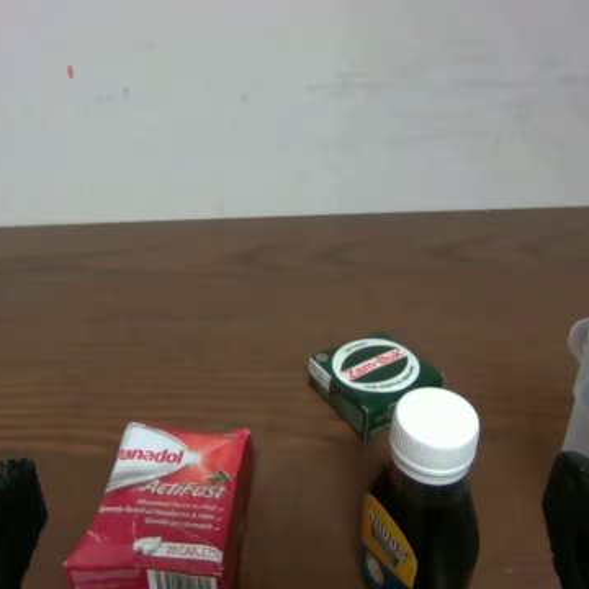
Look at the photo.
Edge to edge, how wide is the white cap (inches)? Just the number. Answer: 1.1
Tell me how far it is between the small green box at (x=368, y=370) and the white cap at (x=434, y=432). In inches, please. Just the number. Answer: 6.4
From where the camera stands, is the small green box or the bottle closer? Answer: bottle
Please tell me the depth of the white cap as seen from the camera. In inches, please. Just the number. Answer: 7.1
